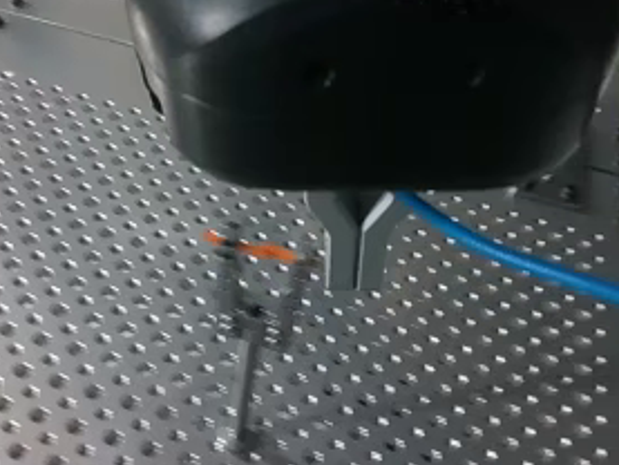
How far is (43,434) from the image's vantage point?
34.0 cm

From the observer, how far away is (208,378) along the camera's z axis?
370 mm

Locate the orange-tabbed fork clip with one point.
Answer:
(264, 253)

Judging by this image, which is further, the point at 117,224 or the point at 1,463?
the point at 117,224

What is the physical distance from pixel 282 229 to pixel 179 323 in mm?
96

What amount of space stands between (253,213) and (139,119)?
11.7 centimetres

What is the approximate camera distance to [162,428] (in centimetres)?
34.9

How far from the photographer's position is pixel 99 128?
0.48 metres

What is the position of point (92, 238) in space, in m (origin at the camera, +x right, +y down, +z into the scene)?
(-0.134, 0.003, 0.418)

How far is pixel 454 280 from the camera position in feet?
1.43

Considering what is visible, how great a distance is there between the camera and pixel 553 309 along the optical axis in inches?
16.93

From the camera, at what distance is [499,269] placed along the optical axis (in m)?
0.44

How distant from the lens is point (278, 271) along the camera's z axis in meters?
0.42

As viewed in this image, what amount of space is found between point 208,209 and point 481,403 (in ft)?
0.68

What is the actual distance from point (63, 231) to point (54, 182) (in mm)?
42

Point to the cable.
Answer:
(595, 285)

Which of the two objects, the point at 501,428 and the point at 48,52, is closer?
the point at 501,428

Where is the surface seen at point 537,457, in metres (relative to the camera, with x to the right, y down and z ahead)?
(0.122, 0.121, 0.366)

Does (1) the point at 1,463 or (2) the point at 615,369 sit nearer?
(1) the point at 1,463
